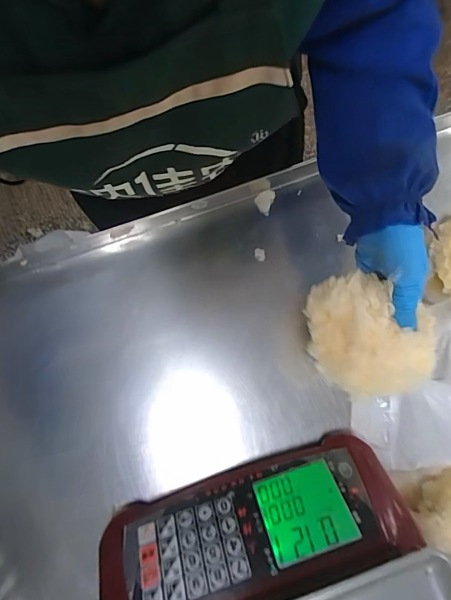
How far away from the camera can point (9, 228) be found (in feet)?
4.649

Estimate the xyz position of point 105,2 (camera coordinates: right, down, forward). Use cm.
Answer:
(-6.7, -16.6, 21.3)

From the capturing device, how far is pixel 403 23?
321 mm

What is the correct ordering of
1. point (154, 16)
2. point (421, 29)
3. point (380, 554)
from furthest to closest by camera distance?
point (380, 554), point (421, 29), point (154, 16)

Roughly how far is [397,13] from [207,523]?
51.1 cm

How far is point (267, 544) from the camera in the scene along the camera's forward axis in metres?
0.383

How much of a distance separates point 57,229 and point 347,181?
1279 millimetres

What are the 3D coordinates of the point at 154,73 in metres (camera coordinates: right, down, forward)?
(-0.047, -0.149, 0.252)

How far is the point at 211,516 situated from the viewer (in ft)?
1.355

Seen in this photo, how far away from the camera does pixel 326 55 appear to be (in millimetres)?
353

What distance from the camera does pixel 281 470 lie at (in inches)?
17.23

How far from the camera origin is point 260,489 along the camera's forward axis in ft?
1.396

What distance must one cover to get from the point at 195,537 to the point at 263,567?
7.6 cm

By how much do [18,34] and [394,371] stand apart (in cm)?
35.7

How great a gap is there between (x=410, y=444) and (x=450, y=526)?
8.6 centimetres

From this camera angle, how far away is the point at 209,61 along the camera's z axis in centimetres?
25.2

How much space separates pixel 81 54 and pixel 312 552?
453 millimetres

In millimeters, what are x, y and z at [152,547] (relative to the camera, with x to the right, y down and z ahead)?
(-76, 258, 400)

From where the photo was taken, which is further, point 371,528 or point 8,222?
point 8,222

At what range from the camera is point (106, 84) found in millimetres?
251

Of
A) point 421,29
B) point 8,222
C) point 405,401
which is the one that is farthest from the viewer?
point 8,222

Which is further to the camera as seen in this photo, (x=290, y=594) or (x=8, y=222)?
(x=8, y=222)
